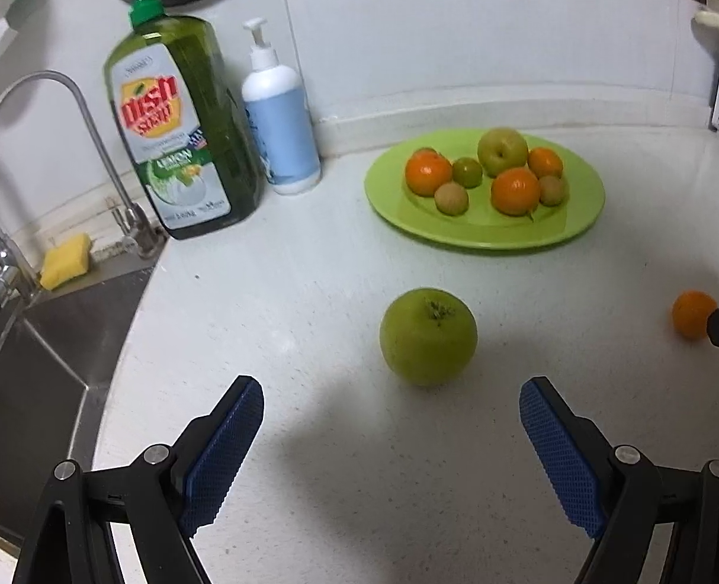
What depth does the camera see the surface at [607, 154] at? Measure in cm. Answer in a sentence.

It's 34.2 cm away.

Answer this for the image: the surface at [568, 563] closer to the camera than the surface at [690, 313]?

Yes

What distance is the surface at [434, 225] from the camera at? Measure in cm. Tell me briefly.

Roughly 26.3 cm from the viewpoint.

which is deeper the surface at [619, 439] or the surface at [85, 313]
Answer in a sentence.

The surface at [85, 313] is farther.

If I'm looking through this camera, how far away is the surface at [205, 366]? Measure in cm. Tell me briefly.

Roughly 22.8 cm from the viewpoint.

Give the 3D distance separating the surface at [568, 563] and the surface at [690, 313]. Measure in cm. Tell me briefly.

About 16.1 cm, straight-line.

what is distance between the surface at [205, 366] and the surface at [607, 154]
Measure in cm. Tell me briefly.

~47.1 cm

